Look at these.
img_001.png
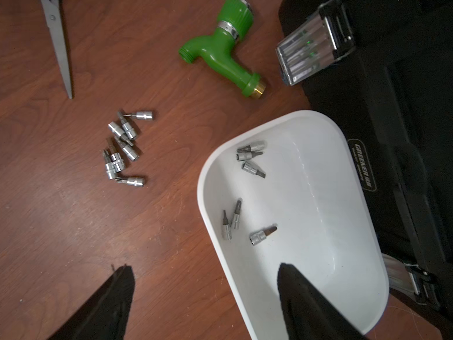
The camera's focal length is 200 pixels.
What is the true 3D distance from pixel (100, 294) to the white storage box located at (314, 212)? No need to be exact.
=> 27 cm
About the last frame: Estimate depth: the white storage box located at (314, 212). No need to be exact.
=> 28 cm
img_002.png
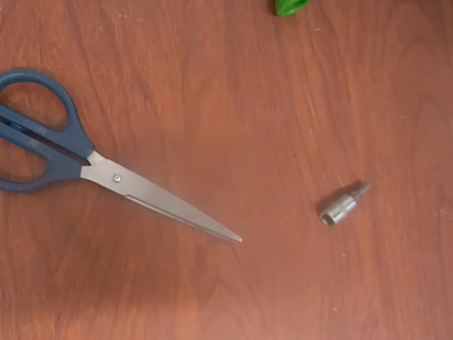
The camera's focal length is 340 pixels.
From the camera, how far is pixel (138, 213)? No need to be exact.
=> 19 cm
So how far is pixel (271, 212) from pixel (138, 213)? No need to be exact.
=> 8 cm
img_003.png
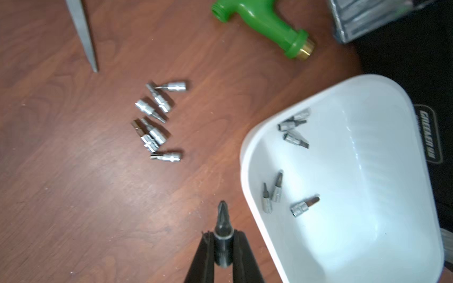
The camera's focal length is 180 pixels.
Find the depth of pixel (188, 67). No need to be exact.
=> 19 cm
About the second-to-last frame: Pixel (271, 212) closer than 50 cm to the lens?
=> yes
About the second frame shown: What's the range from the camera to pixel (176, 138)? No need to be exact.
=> 21 cm
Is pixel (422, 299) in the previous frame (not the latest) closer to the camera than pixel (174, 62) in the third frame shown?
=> no
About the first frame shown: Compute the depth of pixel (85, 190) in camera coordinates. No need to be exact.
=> 21 cm
